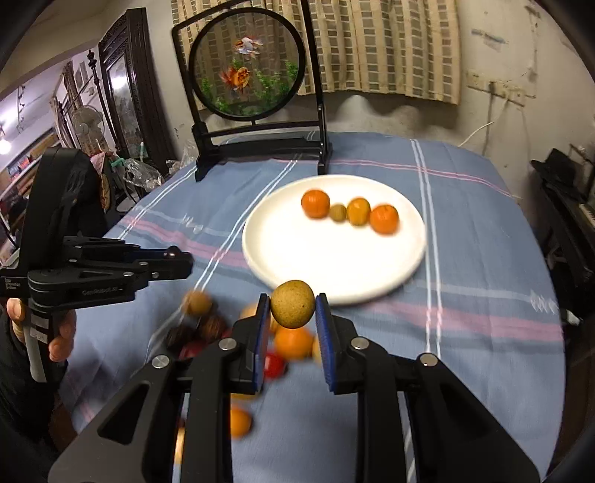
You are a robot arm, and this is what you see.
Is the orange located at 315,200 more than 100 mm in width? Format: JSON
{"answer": false}

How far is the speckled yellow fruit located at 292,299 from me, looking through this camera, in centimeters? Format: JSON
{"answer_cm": 11.3}

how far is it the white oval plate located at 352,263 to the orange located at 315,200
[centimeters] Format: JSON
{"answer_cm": 11.6}

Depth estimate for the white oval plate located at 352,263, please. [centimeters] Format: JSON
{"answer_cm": 28.9}

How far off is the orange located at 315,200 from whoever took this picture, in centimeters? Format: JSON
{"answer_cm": 34.4}

